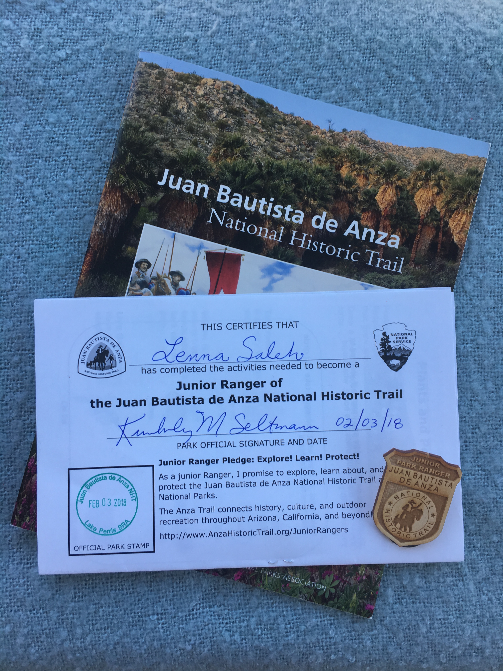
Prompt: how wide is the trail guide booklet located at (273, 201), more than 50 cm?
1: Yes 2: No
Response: 2: No

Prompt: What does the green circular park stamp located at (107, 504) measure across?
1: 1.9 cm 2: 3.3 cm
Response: 2: 3.3 cm

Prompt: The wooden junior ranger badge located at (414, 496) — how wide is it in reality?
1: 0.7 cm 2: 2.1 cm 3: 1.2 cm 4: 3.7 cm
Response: 4: 3.7 cm

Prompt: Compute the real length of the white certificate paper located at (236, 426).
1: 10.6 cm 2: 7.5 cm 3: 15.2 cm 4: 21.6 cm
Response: 4: 21.6 cm

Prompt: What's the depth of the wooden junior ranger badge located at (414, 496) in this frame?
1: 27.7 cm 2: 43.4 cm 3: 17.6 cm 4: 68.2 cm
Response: 1: 27.7 cm

